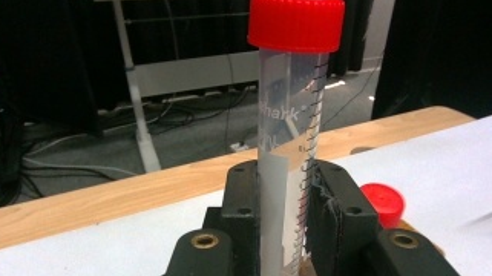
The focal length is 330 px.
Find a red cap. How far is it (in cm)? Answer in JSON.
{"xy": [295, 20], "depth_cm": 6.1}
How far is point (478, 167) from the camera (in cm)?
40.5
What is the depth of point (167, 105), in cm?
204.0
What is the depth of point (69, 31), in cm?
125.3
